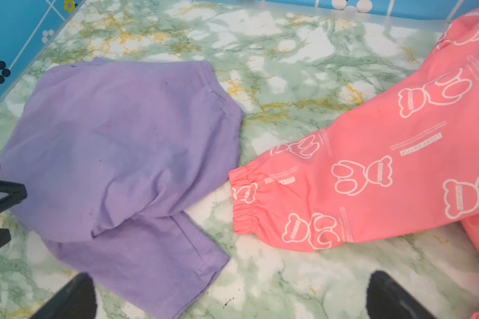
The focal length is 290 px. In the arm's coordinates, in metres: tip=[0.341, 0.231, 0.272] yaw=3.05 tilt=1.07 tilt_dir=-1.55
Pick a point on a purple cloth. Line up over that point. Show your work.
Purple cloth: at (122, 146)
Where the gripper would land: (274, 316)
Gap right in the image ≈ -0.193 m
Gap up in the image ≈ 0.193 m
Image right, in the arm's axes = (cos(yaw), sin(yaw)) = (cos(3.05), sin(3.05)) = (-0.996, 0.091)
Image up, in the arm's axes = (-sin(yaw), cos(yaw)) = (-0.091, -0.996)
Move = gap right · image right + gap up · image up = -0.193 · (-0.996, 0.091) + 0.193 · (-0.091, -0.996) = (0.175, -0.210) m
Target = tip + move = (0.341, 0.231) + (0.175, -0.210) = (0.516, 0.021) m
Distance to move = √(0.175² + (-0.210)²) = 0.273 m
Lined up before the move (within 0.02 m)? 0.273 ≥ 0.02, so no
